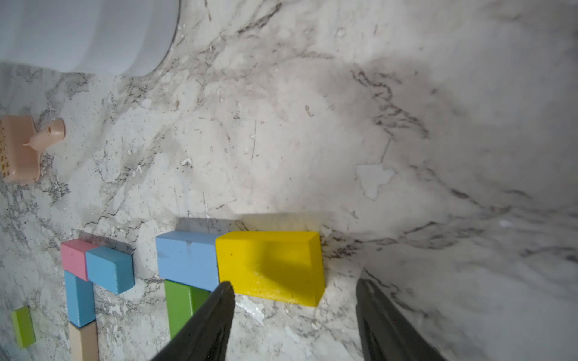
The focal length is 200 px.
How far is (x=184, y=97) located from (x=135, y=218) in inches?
4.57

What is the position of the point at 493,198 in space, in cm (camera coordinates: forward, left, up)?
(7.5, -7.5, -0.7)

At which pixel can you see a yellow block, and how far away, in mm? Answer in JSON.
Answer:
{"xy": [271, 266], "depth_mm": 102}

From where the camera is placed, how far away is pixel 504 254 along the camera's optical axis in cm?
7.5

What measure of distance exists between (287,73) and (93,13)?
0.101 meters

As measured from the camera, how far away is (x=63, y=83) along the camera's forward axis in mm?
229

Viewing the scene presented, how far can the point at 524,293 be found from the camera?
0.073m

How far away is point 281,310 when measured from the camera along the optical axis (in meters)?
0.120

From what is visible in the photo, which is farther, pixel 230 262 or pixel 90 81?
pixel 90 81

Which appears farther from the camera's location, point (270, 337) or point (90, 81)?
point (90, 81)

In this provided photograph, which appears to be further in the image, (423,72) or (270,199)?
(270,199)

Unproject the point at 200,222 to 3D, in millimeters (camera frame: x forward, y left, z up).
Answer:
(146, 65, -29)

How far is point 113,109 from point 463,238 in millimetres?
269

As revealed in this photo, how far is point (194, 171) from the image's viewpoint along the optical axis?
0.145 m

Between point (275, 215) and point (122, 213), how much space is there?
0.169m

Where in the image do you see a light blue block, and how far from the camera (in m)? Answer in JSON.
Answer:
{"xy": [188, 258], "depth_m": 0.132}

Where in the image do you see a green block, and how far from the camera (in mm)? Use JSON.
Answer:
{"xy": [180, 305], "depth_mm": 140}

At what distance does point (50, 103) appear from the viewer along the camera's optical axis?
0.249 metres

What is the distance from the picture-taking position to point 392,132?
8.8cm

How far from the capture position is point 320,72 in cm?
10.0
